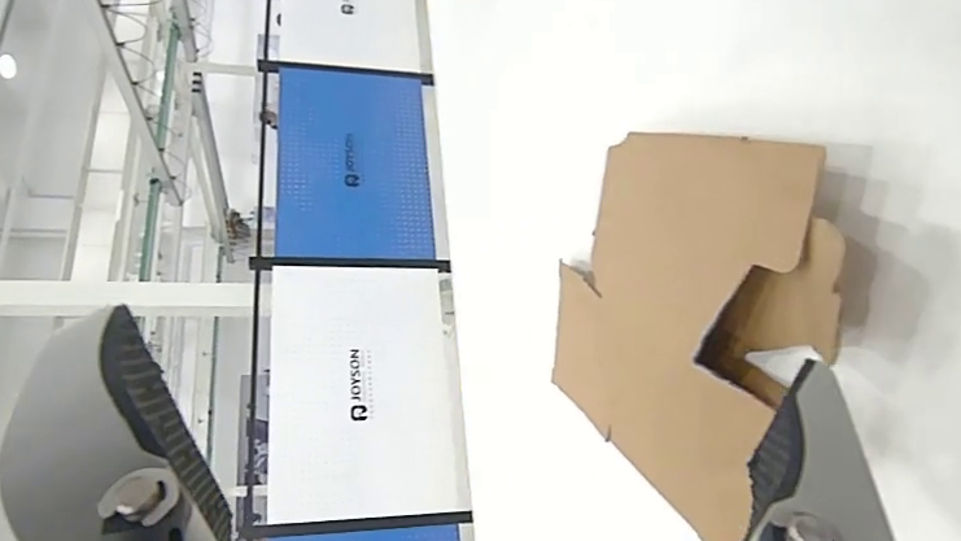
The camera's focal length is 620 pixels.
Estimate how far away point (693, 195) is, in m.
0.227
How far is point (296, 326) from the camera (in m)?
3.235
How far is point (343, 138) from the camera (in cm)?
375.4
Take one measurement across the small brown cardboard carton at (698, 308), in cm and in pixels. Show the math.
Actual size ≈ 15.2 cm
Edge pixels: (683, 517), (711, 137)
Size in the image = √((711 - 683)² + (517 - 137)²) = 381 px
